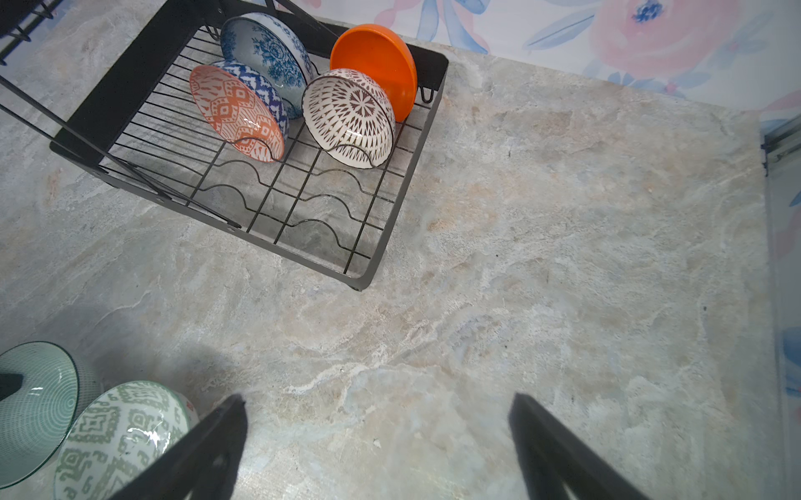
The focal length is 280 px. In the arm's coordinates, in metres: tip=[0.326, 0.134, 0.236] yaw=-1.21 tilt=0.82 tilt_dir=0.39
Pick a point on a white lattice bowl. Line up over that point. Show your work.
White lattice bowl: pixel (348, 113)
Spot straight below the gripper: (383, 375)
Error right in the picture ≈ -0.040 m
Error up in the picture ≈ 0.290 m
Picture right, in the arm's axes = (cos(yaw), sin(yaw)) = (cos(-1.21), sin(-1.21)) = (0.353, -0.936)
Picture up, in the arm's axes = (-sin(yaw), cos(yaw)) = (0.936, 0.353)
Move = error right × picture right + error up × picture up = -0.040 × (0.353, -0.936) + 0.290 × (0.936, 0.353) = (0.257, 0.140) m
Target = tip + move = (0.326, 0.134) + (0.257, 0.140) = (0.583, 0.274) m
Distance to move = √(0.257² + 0.140²) = 0.293 m
Lined up to begin with (within 0.02 m)? 0.293 ≥ 0.02, so no
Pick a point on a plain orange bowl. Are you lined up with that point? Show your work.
Plain orange bowl: pixel (371, 51)
Spot straight below the gripper: (383, 375)
Error right in the picture ≈ -0.009 m
Error up in the picture ≈ 0.331 m
Picture right, in the arm's axes = (cos(yaw), sin(yaw)) = (cos(-1.21), sin(-1.21)) = (0.353, -0.936)
Picture up, in the arm's axes = (-sin(yaw), cos(yaw)) = (0.936, 0.353)
Move = error right × picture right + error up × picture up = -0.009 × (0.353, -0.936) + 0.331 × (0.936, 0.353) = (0.307, 0.125) m
Target = tip + move = (0.326, 0.134) + (0.307, 0.125) = (0.633, 0.259) m
Distance to move = √(0.307² + 0.125²) = 0.331 m
Lined up (within 0.02 m)? 0.331 ≥ 0.02, so no
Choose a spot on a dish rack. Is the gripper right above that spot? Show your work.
Dish rack: pixel (315, 209)
Spot straight below the gripper: (383, 375)
Error right in the picture ≈ -0.085 m
Error up in the picture ≈ 0.187 m
Picture right, in the arm's axes = (cos(yaw), sin(yaw)) = (cos(-1.21), sin(-1.21)) = (0.353, -0.936)
Picture up, in the arm's axes = (-sin(yaw), cos(yaw)) = (0.936, 0.353)
Move = error right × picture right + error up × picture up = -0.085 × (0.353, -0.936) + 0.187 × (0.936, 0.353) = (0.145, 0.146) m
Target = tip + move = (0.326, 0.134) + (0.145, 0.146) = (0.471, 0.280) m
Distance to move = √(0.145² + 0.146²) = 0.206 m
Lined up (within 0.02 m)? 0.206 ≥ 0.02, so no
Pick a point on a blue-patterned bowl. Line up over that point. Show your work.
Blue-patterned bowl: pixel (257, 40)
Spot straight below the gripper: (383, 375)
Error right in the picture ≈ -0.156 m
Error up in the picture ≈ 0.376 m
Picture right, in the arm's axes = (cos(yaw), sin(yaw)) = (cos(-1.21), sin(-1.21)) = (0.353, -0.936)
Picture up, in the arm's axes = (-sin(yaw), cos(yaw)) = (0.936, 0.353)
Move = error right × picture right + error up × picture up = -0.156 × (0.353, -0.936) + 0.376 × (0.936, 0.353) = (0.297, 0.279) m
Target = tip + move = (0.326, 0.134) + (0.297, 0.279) = (0.623, 0.413) m
Distance to move = √(0.297² + 0.279²) = 0.407 m
Lined up to begin with (within 0.02 m)? 0.407 ≥ 0.02, so no
